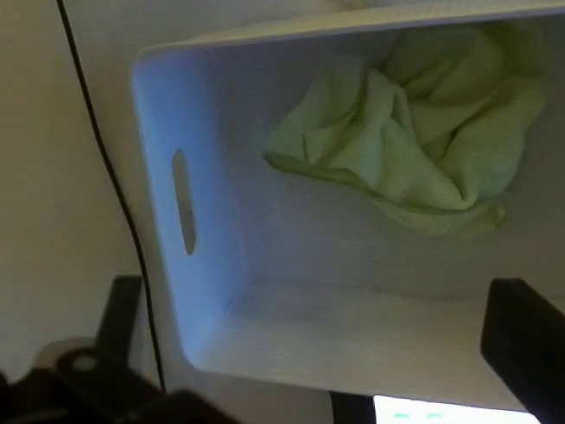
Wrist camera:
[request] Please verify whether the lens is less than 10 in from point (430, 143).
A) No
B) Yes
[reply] A
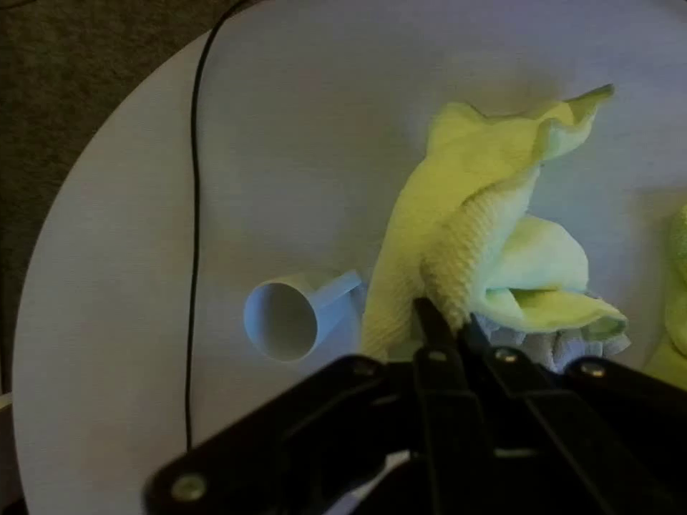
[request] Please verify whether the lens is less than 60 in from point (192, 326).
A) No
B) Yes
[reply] B
